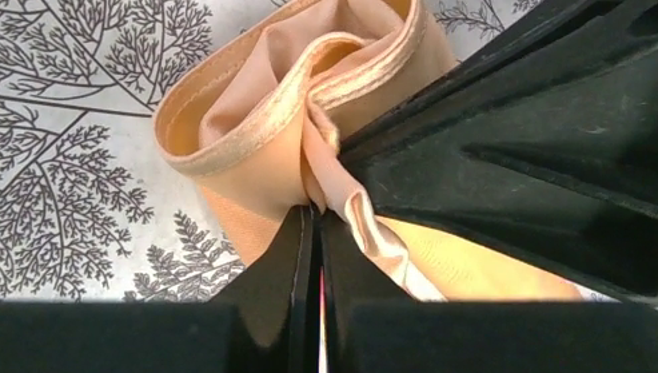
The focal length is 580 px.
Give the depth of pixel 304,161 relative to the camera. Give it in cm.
Around 14.0 centimetres.
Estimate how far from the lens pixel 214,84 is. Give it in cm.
15.0 centimetres.
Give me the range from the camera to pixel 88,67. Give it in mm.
That's 141 millimetres.
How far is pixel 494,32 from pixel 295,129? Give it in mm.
roughly 95 millimetres
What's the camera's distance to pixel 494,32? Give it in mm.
I'd estimate 193 millimetres.
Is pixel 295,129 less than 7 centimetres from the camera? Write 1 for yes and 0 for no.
0
